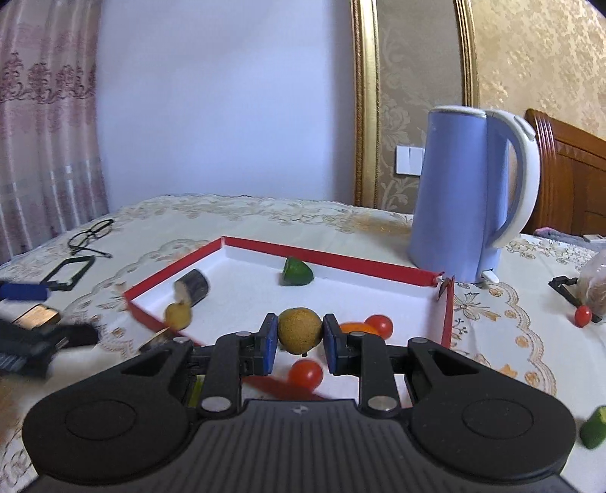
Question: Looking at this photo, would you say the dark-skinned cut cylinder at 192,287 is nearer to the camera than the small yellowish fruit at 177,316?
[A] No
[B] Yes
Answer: A

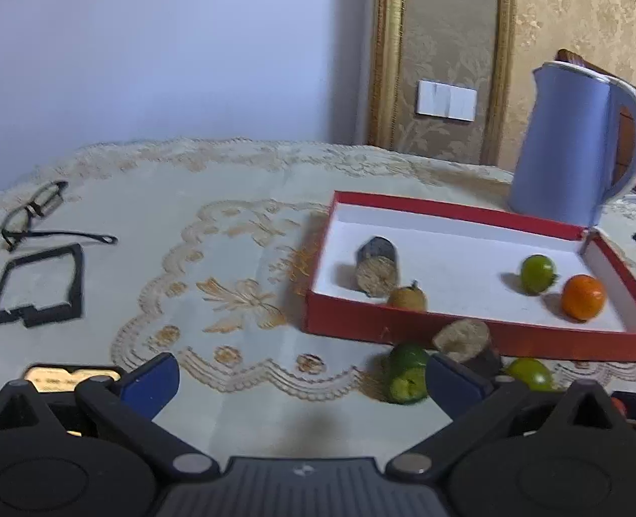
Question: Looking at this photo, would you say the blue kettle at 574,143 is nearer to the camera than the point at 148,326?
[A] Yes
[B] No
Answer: B

